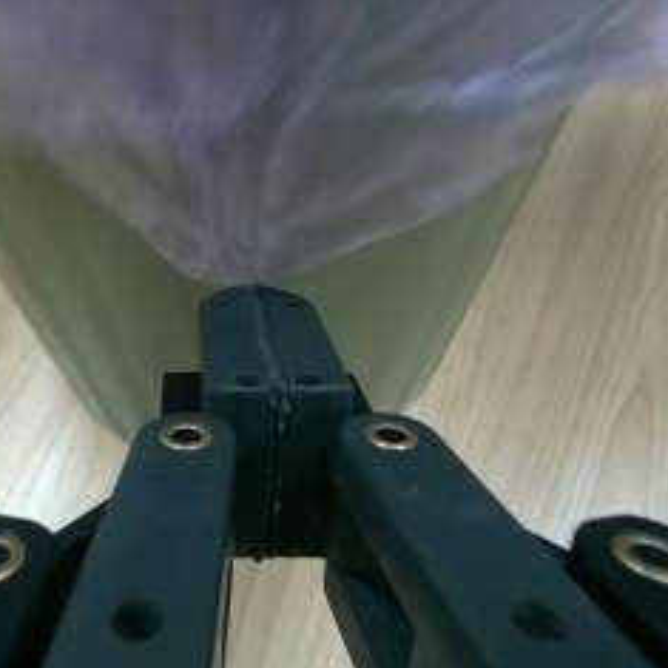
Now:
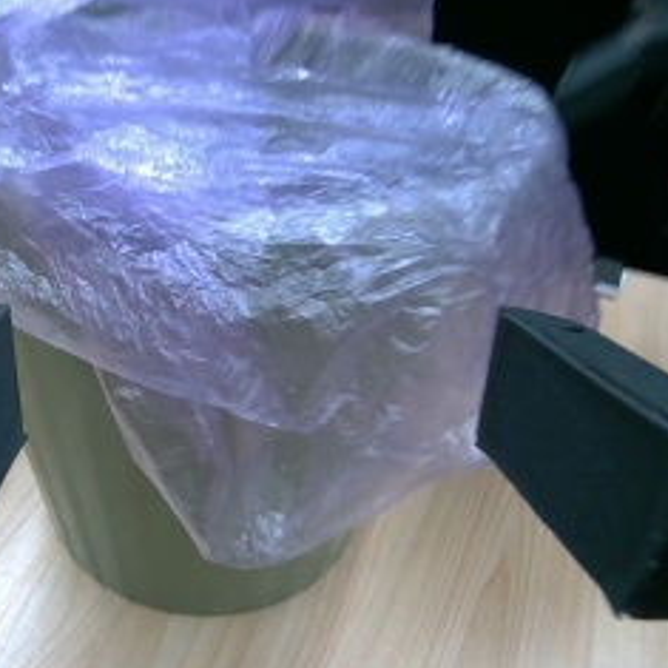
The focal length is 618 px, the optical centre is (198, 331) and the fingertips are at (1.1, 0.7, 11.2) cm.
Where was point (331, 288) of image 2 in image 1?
out of view
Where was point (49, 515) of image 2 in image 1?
[57, 368]
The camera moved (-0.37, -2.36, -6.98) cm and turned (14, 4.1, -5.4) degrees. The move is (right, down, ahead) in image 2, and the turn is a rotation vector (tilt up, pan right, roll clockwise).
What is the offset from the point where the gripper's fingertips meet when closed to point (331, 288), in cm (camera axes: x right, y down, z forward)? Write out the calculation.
In image 1: out of view, so can't triangulate
Depth by eye ≈ 14.2 cm
Right of the camera = (x - centre x) * depth / focal length = (331 - 198) * 14.2 / 618 = 3.1 cm
Down from the camera = (y - centre y) * depth / focal length = (288 - 331) * 14.2 / 618 = -1.0 cm
From the fingertips = (right, down, depth) - fingertips = (3.1, -1.0, 14.2) - (1.1, 0.7, 11.2) = (2.0, -1.7, 3.0) cm
Would closing now pinch that exact spot? no
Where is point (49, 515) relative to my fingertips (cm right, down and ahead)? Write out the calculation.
In image 1: (57, 368)
Lens distortion: small
Corrected for the turn = (57, 368) rotated by (-14, -4.1, 5.4) degrees = (-8, 510)
Disparity in x = -8 - 49 = -57 px
Pixels from centre = -8 - 198 = -206 px
Depth = (focal length * move right - pixels from centre * move ahead) / disparity = (618 * (-0.37) - (-206) * (-6.98)) / (-57) = (-228.66 - 1437.88) / (-57) = -1666.54 / (-57) = 29.2 cm
Right of the camera = (x - centre x) * depth / focal length = (49 - 198) * 29.2 / 618 = -7.0 cm
Down from the camera = (y - centre y) * depth / focal length = (515 - 331) * 29.2 / 618 = 8.7 cm
From the fingertips = (right, down, depth) - fingertips = (-7.0, 8.7, 29.2) - (1.1, 0.7, 11.2) = (-8.1, 8.0, 18.0) cm
Would closing now pinch that exact spot? no
